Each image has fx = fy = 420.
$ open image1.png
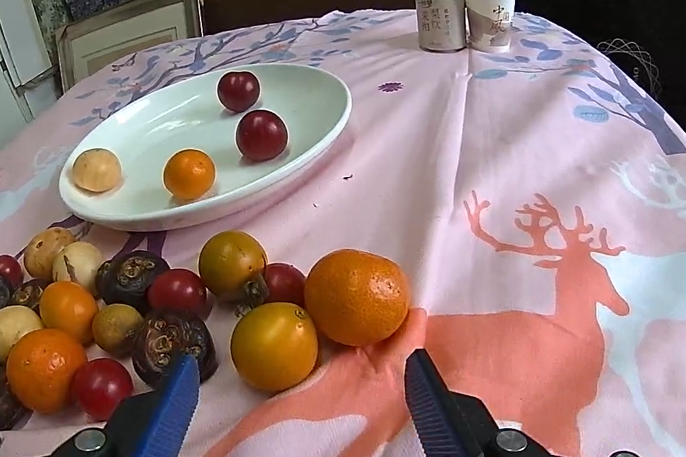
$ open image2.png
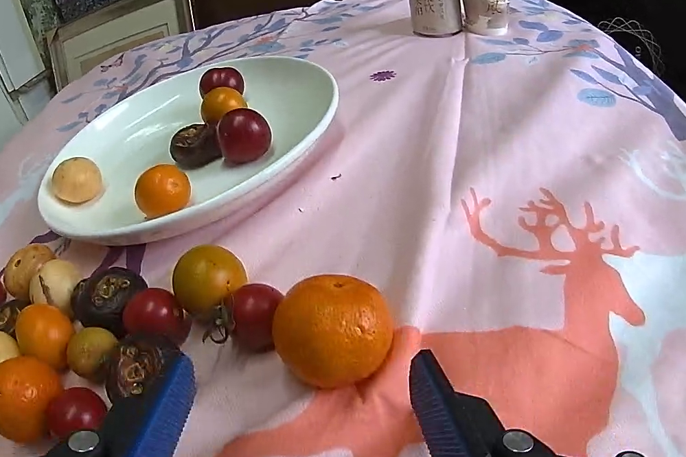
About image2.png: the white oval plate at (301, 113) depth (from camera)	32.3 cm
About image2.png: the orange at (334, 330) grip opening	4.6 cm
